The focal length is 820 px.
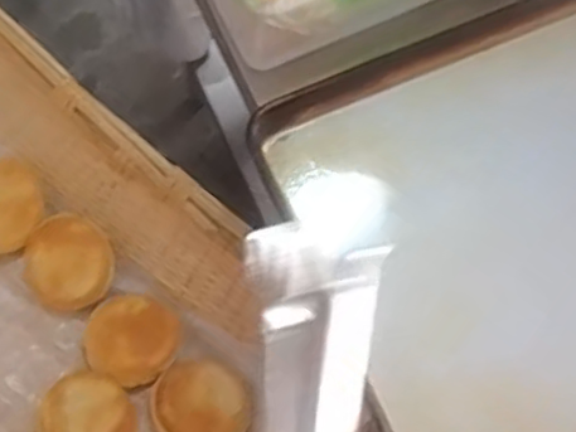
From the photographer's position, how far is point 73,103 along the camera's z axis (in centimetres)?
84.0

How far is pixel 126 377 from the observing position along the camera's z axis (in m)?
0.88

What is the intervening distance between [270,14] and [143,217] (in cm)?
30.4

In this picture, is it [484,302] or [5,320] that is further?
[5,320]

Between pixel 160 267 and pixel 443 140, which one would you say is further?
pixel 160 267

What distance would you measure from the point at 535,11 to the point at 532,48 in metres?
0.04

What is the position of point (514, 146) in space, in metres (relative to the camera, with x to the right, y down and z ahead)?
(0.205, -0.064, 0.762)

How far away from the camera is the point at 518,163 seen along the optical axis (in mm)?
757

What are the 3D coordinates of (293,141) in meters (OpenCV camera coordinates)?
(0.004, -0.069, 0.758)

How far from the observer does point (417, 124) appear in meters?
0.77

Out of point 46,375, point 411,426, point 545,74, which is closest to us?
point 411,426

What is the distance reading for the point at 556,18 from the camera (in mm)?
800

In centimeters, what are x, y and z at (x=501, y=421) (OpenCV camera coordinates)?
(17.4, 16.8, 70.6)

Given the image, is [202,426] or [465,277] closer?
[465,277]

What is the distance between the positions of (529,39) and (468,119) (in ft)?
0.34

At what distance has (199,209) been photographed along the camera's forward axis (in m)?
0.84

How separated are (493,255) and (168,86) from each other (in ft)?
3.40

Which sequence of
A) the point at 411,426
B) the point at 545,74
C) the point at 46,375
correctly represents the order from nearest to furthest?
the point at 411,426 → the point at 545,74 → the point at 46,375

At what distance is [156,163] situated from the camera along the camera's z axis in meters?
0.83

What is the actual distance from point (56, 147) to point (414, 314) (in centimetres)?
43.1

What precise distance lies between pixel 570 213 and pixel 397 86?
0.19 metres

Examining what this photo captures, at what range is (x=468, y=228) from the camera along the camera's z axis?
2.442 feet

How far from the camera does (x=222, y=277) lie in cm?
89.4
